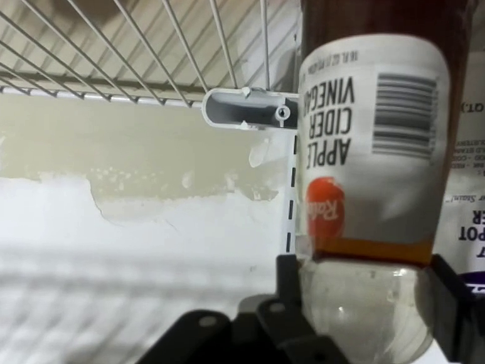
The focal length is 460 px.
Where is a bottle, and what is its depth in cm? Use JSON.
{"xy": [388, 41], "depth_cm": 13.9}
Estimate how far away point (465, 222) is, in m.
0.251
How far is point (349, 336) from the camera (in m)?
0.145
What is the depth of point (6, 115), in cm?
44.7
